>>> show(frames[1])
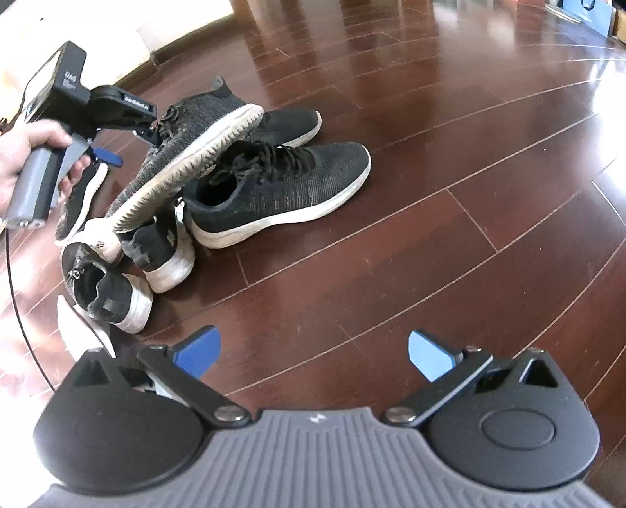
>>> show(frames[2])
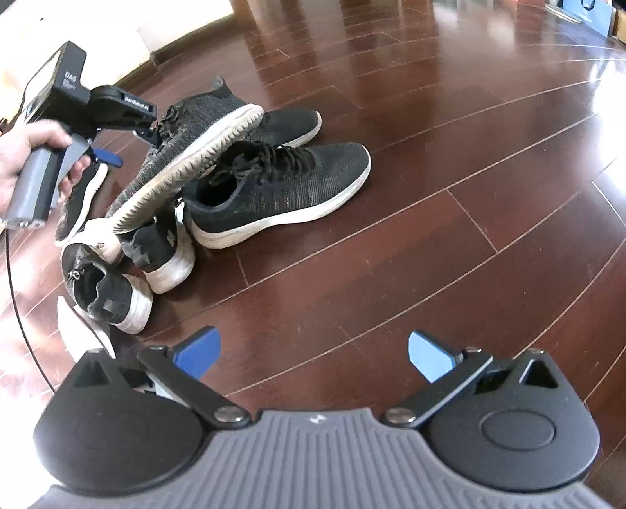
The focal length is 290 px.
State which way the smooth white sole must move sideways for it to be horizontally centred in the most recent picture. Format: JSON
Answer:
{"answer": "right"}
